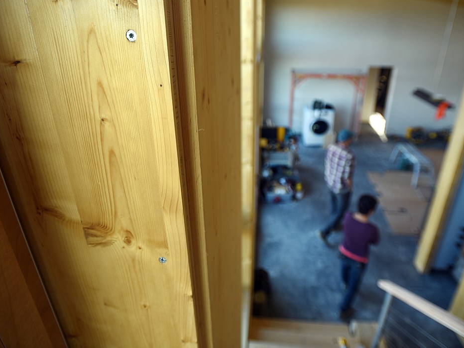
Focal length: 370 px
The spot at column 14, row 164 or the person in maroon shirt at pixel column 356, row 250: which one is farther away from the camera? The person in maroon shirt at pixel column 356, row 250 is farther.
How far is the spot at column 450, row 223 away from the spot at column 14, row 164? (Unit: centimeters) roughly 512.4 cm
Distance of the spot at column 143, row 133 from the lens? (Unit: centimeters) About 133.5 cm from the camera.
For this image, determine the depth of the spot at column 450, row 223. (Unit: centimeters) About 485.2 cm.
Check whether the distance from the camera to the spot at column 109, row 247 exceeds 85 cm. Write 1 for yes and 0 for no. 1
